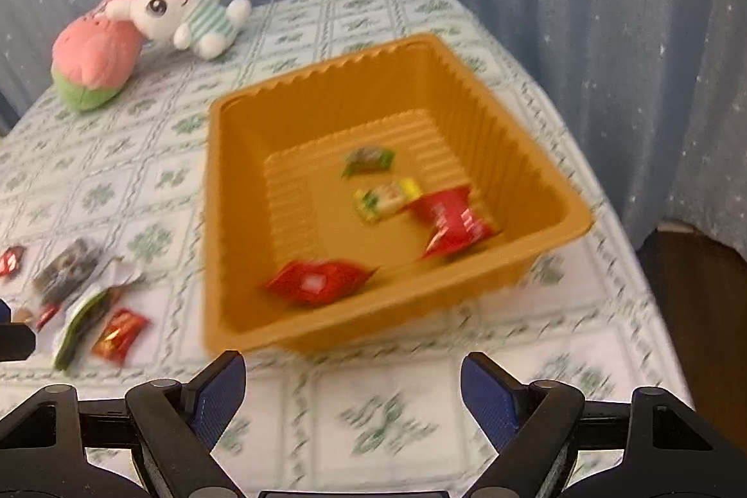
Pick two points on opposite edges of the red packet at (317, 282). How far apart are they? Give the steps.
Actual size ≈ 6.3 cm
Edge pixels: (266, 284), (365, 281)
Size in the image = √((365 - 266)² + (284 - 281)²) = 99 px
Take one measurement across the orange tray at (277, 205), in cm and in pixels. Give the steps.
Actual size ≈ 21.1 cm
Edge pixels: (205, 246), (527, 135)
Size in the image = √((527 - 205)² + (246 - 135)²) = 341 px
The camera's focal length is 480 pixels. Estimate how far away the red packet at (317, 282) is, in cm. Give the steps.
Distance from the camera = focal length × actual size / size in the image = 480 × 6.3 / 99 = 30.5 cm
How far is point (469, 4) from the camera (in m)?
0.78
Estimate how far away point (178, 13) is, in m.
0.58
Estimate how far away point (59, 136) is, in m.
0.62
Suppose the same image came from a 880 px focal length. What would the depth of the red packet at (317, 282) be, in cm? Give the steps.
Distance from the camera = focal length × actual size / size in the image = 880 × 6.3 / 99 = 56.0 cm
